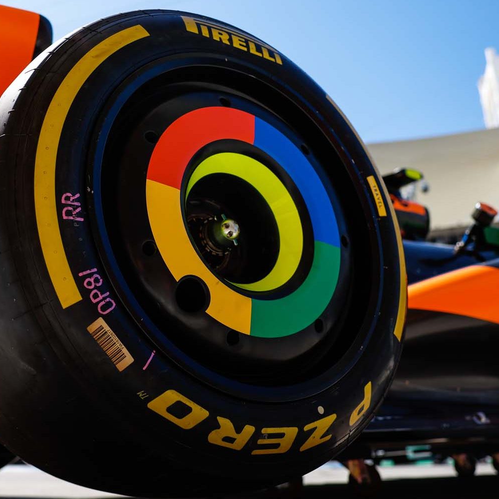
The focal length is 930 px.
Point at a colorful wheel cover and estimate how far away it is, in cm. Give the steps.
Pixel: (278, 202)
Opposite edges: (182, 116), (309, 325)
Size in pixels = sqrt((309 - 182)^2 + (325 - 116)^2) = 245 px
Actual size: about 37.7 cm
Depth = focal length * actual size / size in pixels = 930 * 37.7 / 245 = 143.1 cm
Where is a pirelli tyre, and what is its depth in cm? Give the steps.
Pixel: (168, 263)
Opposite edges: (57, 45), (276, 482)
Size in pixels = sqrt((276 - 57)^2 + (482 - 45)^2) = 489 px
Actual size: about 69.4 cm
Depth = focal length * actual size / size in pixels = 930 * 69.4 / 489 = 132.0 cm
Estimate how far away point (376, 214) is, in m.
1.629
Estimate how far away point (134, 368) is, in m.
1.210
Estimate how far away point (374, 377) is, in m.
1.467
